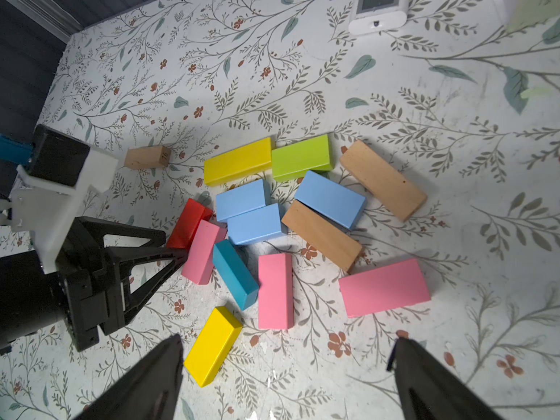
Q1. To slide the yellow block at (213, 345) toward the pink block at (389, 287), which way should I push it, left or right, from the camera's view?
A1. right

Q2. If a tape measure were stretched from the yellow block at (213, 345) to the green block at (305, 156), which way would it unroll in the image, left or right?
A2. right

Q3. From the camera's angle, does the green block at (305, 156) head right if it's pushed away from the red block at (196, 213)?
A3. yes

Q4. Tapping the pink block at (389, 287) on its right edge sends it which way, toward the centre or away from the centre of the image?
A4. toward the centre

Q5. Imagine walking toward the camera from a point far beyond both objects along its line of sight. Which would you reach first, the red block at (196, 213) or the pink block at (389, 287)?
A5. the red block

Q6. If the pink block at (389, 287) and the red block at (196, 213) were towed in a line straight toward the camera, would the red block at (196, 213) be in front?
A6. no

